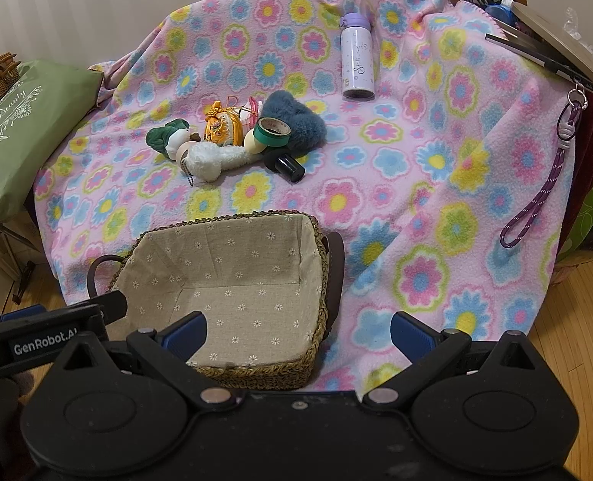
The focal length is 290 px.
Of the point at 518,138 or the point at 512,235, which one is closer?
the point at 518,138

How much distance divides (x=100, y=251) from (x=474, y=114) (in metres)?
0.539

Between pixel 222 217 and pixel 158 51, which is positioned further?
pixel 158 51

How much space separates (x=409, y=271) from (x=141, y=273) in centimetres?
32.0

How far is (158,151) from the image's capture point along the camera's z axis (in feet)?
1.463

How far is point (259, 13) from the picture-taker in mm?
454

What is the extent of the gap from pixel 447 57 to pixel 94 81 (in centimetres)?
78.1

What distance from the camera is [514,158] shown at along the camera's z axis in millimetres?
212

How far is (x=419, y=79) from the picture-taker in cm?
39.2

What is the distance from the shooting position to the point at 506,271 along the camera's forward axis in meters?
0.246

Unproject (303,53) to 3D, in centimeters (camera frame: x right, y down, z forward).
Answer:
(1.2, -38.3, 49.7)

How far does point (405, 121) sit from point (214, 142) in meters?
0.307

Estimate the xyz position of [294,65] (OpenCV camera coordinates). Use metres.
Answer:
(-0.005, -0.360, 0.511)

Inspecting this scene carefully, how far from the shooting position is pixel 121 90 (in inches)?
21.46

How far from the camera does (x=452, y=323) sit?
10.99 inches

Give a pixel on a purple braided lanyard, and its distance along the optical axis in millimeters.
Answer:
(539, 199), 198 millimeters

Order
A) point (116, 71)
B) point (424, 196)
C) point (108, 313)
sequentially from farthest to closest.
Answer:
point (116, 71)
point (424, 196)
point (108, 313)

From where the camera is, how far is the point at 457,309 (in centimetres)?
28.0
